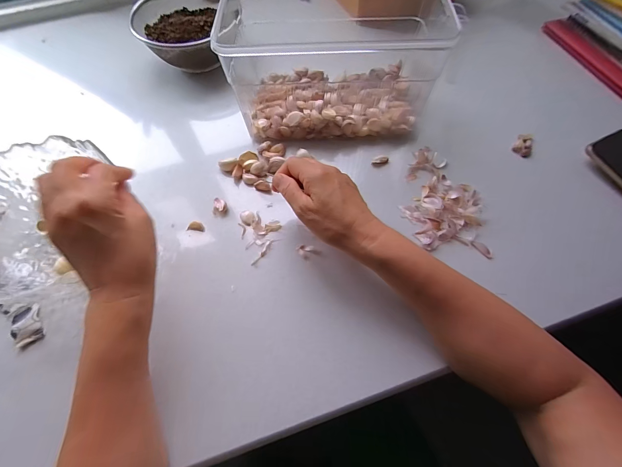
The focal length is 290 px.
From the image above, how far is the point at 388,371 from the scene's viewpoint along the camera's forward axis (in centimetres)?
30.1

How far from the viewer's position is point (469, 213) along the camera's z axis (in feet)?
1.191

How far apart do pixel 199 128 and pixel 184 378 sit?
891 millimetres

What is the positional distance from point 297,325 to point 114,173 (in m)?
0.237

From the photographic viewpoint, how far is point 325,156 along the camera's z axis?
0.477 metres

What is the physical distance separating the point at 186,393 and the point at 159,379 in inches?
1.31

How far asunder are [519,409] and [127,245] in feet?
1.264

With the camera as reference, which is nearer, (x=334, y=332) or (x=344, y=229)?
(x=344, y=229)

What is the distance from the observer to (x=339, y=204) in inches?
11.23

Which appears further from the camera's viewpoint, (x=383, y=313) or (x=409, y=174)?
(x=409, y=174)

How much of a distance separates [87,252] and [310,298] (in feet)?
0.714

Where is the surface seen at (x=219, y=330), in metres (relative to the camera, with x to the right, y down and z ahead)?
(-0.102, 0.108, 0.319)

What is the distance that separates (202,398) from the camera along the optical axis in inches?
11.42

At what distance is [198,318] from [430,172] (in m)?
0.362

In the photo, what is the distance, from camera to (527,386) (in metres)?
0.253

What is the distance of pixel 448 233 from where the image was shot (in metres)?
0.363

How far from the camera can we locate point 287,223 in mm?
377

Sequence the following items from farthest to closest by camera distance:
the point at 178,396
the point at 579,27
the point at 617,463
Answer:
the point at 579,27
the point at 178,396
the point at 617,463

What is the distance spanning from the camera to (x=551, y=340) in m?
0.258

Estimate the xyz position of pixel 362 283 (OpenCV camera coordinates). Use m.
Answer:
(0.061, 0.059, 0.338)

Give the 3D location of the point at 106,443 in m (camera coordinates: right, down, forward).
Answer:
(-0.160, 0.164, 0.225)

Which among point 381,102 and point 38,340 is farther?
point 381,102

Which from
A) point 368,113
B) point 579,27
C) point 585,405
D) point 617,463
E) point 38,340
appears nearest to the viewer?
point 617,463
